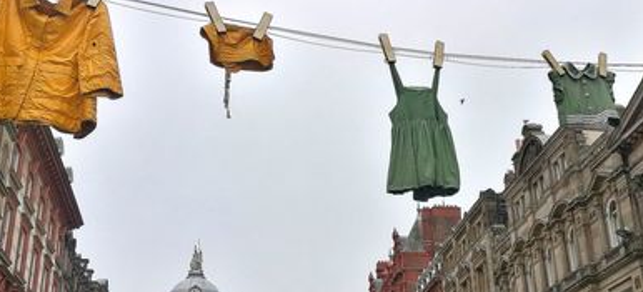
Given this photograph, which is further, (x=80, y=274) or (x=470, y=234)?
(x=80, y=274)

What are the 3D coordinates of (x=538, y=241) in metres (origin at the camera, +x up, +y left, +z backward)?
(-4.62, -10.57, -40.79)

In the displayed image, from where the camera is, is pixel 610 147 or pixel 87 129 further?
pixel 610 147

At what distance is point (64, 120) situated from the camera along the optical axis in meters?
16.1

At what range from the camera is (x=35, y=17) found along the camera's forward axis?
1674 centimetres

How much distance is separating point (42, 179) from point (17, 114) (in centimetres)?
3614

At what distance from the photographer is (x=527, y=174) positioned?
139 feet

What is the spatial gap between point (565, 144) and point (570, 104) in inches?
702

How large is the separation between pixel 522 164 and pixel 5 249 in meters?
25.3

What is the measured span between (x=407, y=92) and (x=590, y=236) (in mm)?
19535

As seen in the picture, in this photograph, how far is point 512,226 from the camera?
1756 inches

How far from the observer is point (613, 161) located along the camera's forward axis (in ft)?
110

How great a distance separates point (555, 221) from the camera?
3862cm

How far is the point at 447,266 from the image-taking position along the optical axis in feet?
188

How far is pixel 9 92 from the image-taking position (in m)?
16.1

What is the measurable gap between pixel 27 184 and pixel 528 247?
26.3 m

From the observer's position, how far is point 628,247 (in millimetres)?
31909

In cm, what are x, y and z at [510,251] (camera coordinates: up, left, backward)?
(-552, -994, -4424)

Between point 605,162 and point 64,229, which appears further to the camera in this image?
point 64,229

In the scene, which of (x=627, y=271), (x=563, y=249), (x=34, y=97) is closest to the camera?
(x=34, y=97)

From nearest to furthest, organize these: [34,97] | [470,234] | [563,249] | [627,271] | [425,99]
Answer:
[34,97] → [425,99] → [627,271] → [563,249] → [470,234]

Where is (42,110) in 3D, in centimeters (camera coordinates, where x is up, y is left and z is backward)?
(65, 511, -1607)

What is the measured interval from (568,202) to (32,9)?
87.7 ft
